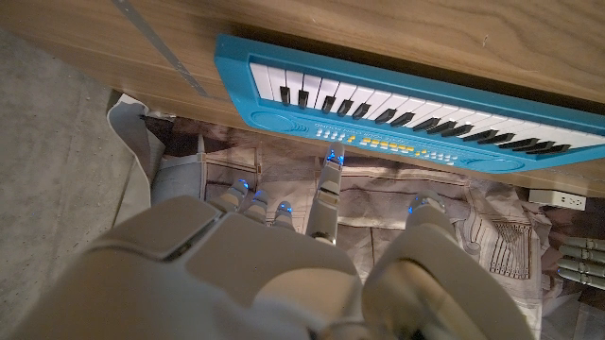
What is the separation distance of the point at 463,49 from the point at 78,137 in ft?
2.02

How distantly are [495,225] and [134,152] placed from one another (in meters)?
1.13

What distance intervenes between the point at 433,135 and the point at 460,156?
74mm

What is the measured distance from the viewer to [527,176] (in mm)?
580

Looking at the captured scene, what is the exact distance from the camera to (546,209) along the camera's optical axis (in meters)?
0.81

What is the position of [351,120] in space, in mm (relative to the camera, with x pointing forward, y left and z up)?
(251, -53, 63)

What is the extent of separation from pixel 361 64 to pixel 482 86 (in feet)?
0.42

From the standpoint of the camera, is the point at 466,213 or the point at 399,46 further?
the point at 466,213

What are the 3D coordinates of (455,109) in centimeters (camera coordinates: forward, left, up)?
(19.3, -13.6, 5.8)

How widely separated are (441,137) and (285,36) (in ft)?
0.69

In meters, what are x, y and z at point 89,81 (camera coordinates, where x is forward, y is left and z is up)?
(0.407, 0.418, 0.171)

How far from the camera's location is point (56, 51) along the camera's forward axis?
1.002 ft

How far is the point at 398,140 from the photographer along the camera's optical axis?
0.27 metres

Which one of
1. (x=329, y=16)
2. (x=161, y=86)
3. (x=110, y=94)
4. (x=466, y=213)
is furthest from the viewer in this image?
(x=466, y=213)

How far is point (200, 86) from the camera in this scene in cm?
34.4

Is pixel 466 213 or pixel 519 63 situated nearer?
pixel 519 63

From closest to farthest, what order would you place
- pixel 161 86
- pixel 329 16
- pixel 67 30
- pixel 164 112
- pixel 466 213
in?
pixel 329 16 → pixel 67 30 → pixel 161 86 → pixel 164 112 → pixel 466 213

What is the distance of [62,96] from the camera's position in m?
0.37

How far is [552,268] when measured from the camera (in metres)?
0.80

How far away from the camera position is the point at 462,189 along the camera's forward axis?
76.7cm

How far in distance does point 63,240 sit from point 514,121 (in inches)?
28.58

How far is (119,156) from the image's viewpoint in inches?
20.60

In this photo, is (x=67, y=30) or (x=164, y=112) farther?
(x=164, y=112)
